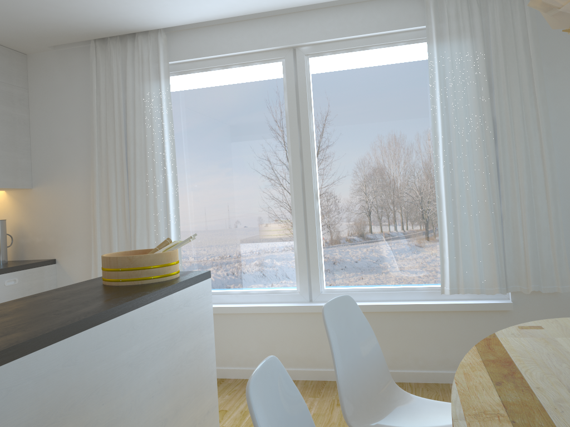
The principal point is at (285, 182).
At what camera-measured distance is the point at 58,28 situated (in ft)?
12.1

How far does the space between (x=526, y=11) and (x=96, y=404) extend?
3.29 m

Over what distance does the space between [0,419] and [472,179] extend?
2863 millimetres

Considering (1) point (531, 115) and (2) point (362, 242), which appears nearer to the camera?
(1) point (531, 115)

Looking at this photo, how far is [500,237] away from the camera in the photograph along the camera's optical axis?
317cm

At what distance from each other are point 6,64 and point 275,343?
10.1ft

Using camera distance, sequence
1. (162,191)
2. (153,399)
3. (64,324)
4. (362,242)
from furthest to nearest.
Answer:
1. (162,191)
2. (362,242)
3. (153,399)
4. (64,324)

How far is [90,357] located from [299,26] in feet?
9.08

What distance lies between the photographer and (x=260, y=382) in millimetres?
1153

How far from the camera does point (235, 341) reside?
371cm

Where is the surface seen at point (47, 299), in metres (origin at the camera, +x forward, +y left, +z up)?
(2.06, 0.99, -0.49)

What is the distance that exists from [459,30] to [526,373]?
247 cm

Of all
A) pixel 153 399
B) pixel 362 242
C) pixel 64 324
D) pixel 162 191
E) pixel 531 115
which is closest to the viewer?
pixel 64 324

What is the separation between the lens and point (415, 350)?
3399 mm

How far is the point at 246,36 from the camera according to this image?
3754mm

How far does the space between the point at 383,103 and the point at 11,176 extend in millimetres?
2983

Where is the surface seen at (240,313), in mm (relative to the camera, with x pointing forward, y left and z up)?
(3705, 333, -985)

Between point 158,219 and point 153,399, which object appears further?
point 158,219

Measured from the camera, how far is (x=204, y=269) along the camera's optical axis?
3.88m

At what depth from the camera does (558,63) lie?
324 cm

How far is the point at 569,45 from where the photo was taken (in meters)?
3.22

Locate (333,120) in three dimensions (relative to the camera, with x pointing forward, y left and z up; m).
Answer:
(3.67, -0.36, 0.46)

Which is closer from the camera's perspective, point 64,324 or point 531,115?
point 64,324
